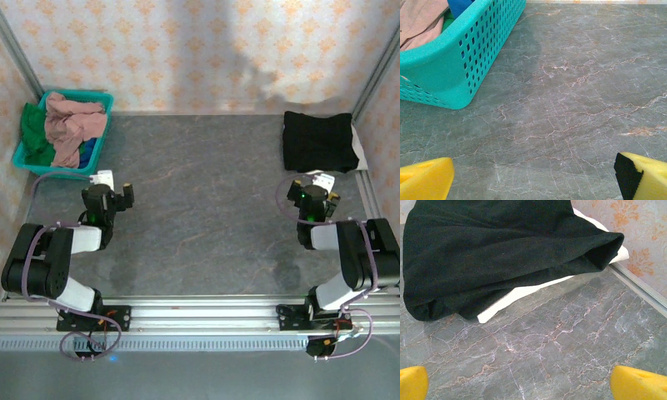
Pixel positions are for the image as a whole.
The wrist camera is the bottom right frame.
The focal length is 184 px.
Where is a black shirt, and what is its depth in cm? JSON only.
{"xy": [503, 247], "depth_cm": 20.6}
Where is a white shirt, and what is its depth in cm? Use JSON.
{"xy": [526, 293], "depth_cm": 21.5}
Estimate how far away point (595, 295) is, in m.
0.221
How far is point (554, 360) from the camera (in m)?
0.167
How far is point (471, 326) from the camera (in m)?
0.193
